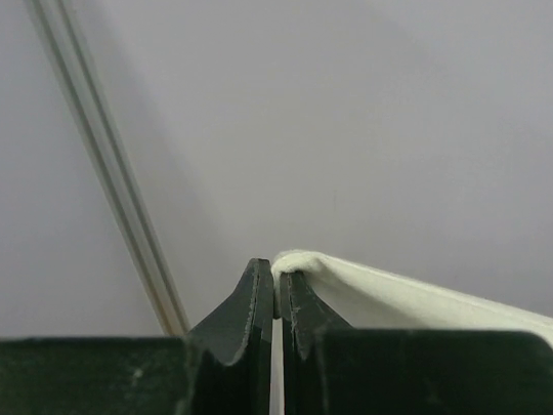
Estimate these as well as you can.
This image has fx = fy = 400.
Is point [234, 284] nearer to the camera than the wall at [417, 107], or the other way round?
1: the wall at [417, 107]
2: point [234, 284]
1
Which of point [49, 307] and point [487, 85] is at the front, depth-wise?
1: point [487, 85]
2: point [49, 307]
1
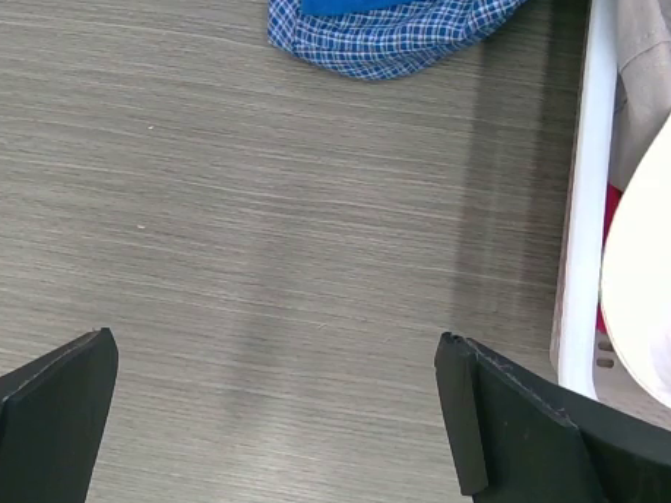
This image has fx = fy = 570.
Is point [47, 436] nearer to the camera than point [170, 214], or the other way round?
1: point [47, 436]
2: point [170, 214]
1
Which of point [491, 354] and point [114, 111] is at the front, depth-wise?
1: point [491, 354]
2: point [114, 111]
1
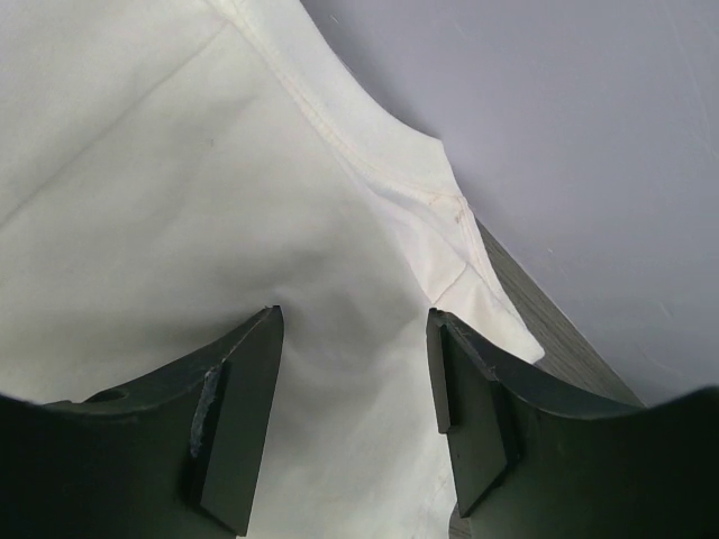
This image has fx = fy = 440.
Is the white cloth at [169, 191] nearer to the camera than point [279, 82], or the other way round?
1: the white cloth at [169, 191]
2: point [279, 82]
1
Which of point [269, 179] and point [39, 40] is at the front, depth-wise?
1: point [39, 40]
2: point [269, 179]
1
